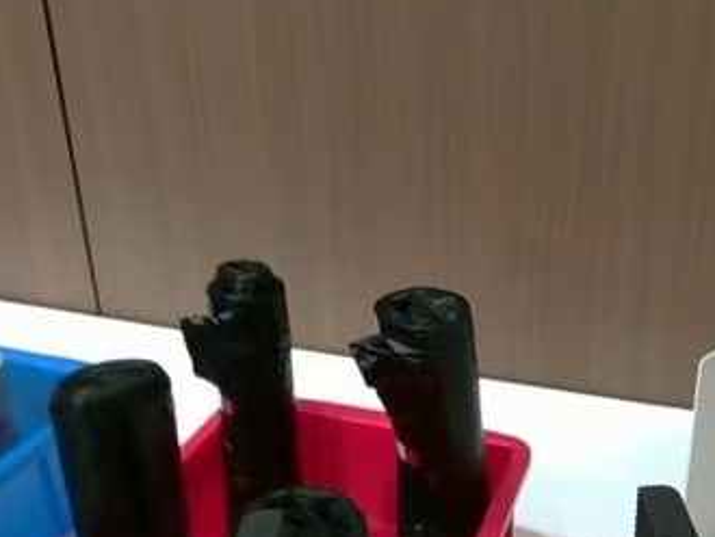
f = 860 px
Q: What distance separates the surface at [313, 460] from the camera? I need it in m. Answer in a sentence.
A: The z-distance from the camera to the surface at [313, 460] is 0.496 m.
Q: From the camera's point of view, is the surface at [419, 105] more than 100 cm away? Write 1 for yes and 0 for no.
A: 0
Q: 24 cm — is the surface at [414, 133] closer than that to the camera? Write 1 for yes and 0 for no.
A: 0
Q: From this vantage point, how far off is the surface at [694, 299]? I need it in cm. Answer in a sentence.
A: The estimated depth of the surface at [694, 299] from the camera is 56.5 cm.
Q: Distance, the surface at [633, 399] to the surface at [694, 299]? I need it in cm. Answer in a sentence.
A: Measured point to point, the surface at [633, 399] and the surface at [694, 299] are 9.2 cm apart.
